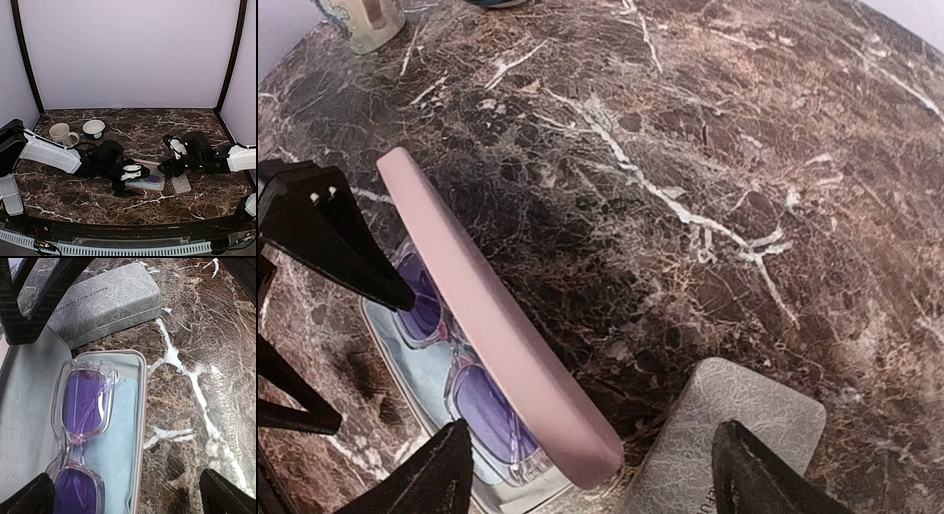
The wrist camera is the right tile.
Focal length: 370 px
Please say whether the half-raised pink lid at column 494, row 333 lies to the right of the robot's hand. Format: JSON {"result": false}
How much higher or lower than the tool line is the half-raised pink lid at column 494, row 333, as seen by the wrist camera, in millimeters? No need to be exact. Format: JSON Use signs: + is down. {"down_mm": -20}
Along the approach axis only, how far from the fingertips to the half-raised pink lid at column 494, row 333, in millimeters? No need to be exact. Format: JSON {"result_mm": 25}
